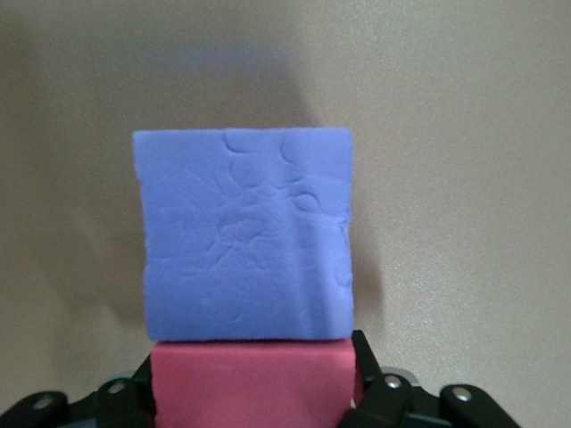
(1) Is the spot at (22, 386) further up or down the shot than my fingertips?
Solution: down
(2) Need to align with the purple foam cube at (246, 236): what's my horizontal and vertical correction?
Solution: left 1 mm and up 61 mm
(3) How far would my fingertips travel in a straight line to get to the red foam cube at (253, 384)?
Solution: 67 mm
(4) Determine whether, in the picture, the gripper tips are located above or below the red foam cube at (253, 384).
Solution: above
